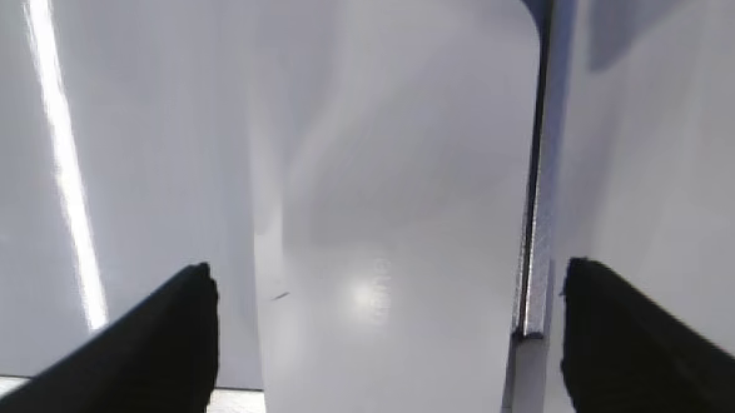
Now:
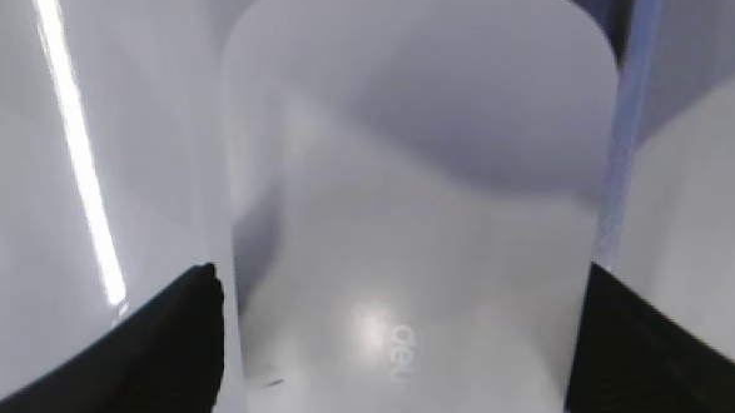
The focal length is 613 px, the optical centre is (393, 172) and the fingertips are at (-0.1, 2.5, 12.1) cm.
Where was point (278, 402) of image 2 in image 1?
[284, 316]
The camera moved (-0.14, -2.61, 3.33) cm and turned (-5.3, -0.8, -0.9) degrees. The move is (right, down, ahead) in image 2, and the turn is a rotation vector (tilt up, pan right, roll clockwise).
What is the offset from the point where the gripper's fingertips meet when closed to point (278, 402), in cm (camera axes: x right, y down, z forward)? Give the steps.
Same point in image 1: (284, 316)
Lens distortion: small
With the camera's turn undone = (284, 316) rotated by (5.3, 0.8, 0.9) degrees = (293, 255)
Shift in y = 255 - 402 = -147 px
Pixels from centre = 255 - 172 = 83 px
Depth = (focal length * move down - pixels from centre * move ahead) / shift = (613 * (-2.61) - 83 * 3.33) / (-147) = (-1599.93 - 276.39) / (-147) = -1876.32 / (-147) = 12.8 cm
Right of the camera = (x - centre x) * depth / focal length = (278 - 393) * 12.8 / 613 = -2.4 cm
Down from the camera = (y - centre y) * depth / focal length = (402 - 172) * 12.8 / 613 = 4.8 cm
From the fingertips = (right, down, depth) - fingertips = (-2.4, 4.8, 12.8) - (-0.1, 2.5, 12.1) = (-2.3, 2.3, 0.7) cm
Between the fingers? no
